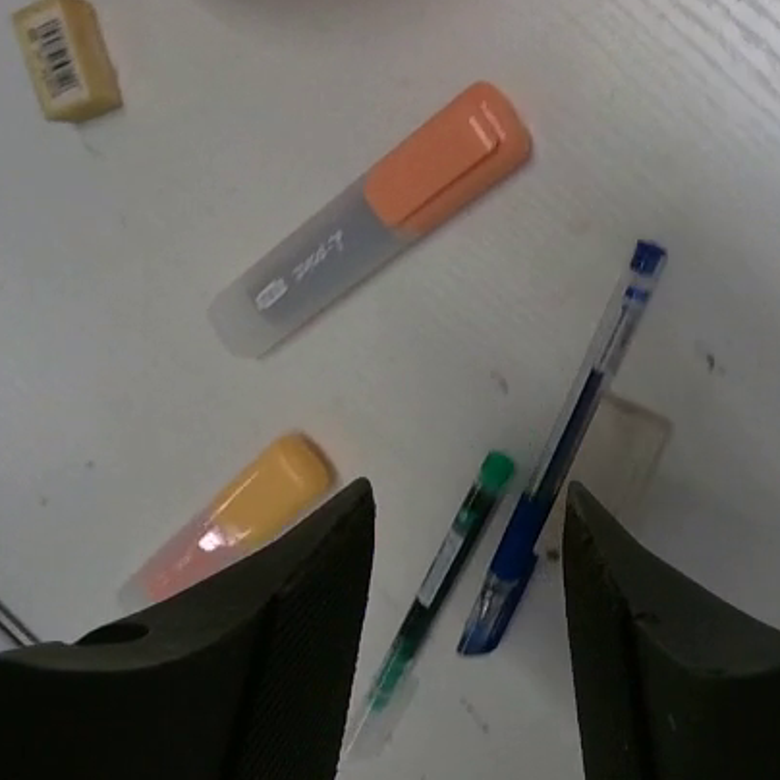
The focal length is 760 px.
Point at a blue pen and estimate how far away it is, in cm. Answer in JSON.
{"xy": [512, 564], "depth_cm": 24.1}
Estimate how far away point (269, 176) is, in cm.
23.7
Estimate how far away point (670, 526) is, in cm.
22.8
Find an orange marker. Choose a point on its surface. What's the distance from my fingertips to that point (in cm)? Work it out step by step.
Where the fingertips would meet: at (466, 497), depth ≈ 14.9 cm
Orange marker: at (473, 141), depth ≈ 19.8 cm
Ahead = object depth - fingertip depth = 19.8 - 14.9 = 4.9 cm
Right of the fingertips ≈ 0.0 cm
Down from the fingertips ≈ -8.8 cm
Distance = sqrt(ahead^2 + right^2 + down^2) = sqrt(4.9^2 + 0.0^2 + (-8.8)^2) = 10.1 cm
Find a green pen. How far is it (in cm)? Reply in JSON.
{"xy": [389, 692], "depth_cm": 28.2}
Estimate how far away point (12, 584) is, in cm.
33.7
